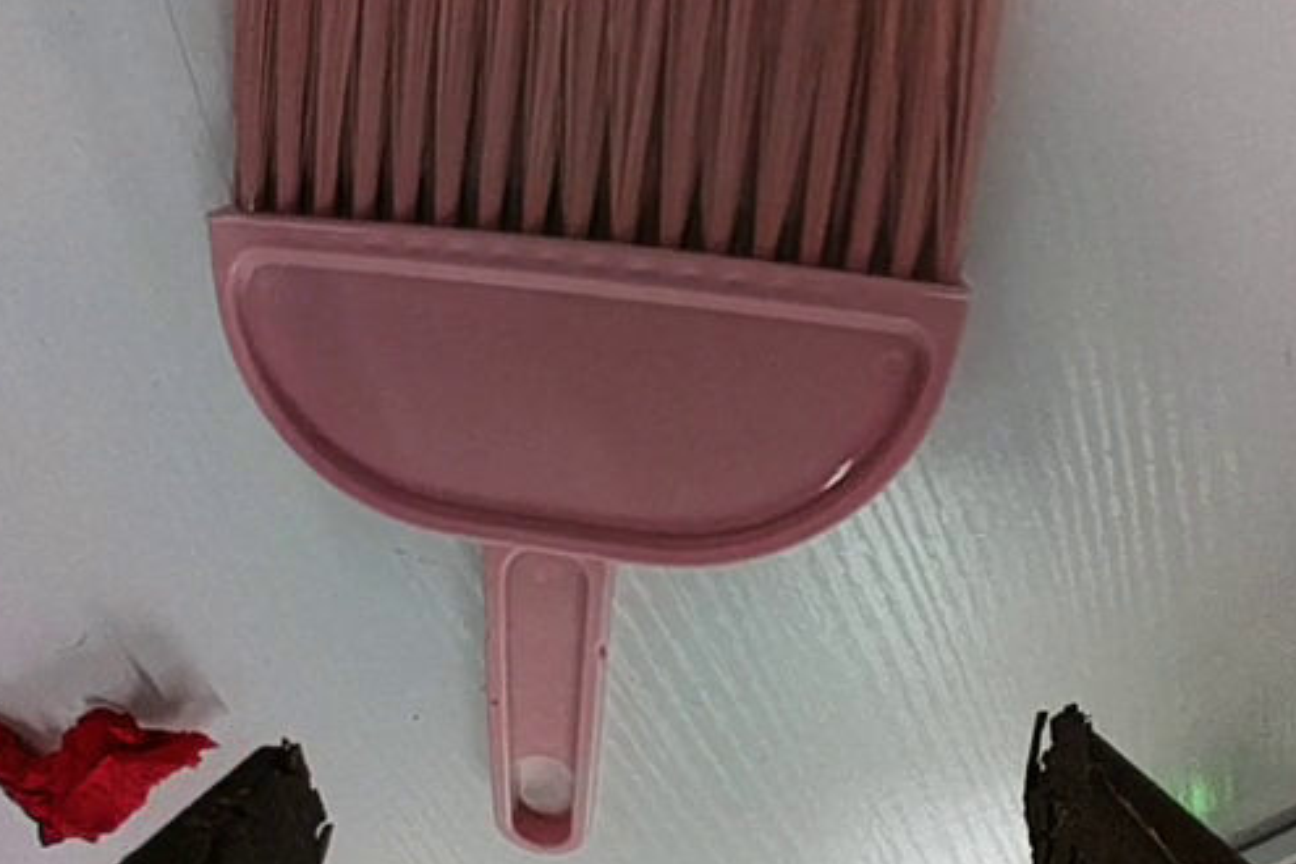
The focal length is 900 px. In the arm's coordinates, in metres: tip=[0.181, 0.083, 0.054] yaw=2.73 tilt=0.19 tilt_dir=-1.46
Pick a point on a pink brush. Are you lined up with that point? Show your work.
Pink brush: at (590, 370)
Going straight down, the gripper lands at: (700, 565)
Gap right in the picture ≈ -0.017 m
Gap up in the picture ≈ 0.034 m
Picture right, in the arm's axes = (cos(yaw), sin(yaw)) = (cos(2.73), sin(2.73)) = (-0.916, 0.400)
Picture up, in the arm's axes = (-sin(yaw), cos(yaw)) = (-0.400, -0.916)
Move = gap right * picture right + gap up * picture up = -0.017 * (-0.916, 0.400) + 0.034 * (-0.400, -0.916) = (0.002, -0.038) m
New position = tip + move = (0.181, 0.083) + (0.002, -0.038) = (0.183, 0.045) m
Distance to move = sqrt(0.002^2 + (-0.038)^2) = 0.038 m
Lined up (within 0.02 m)? 0.038 >= 0.02, so no
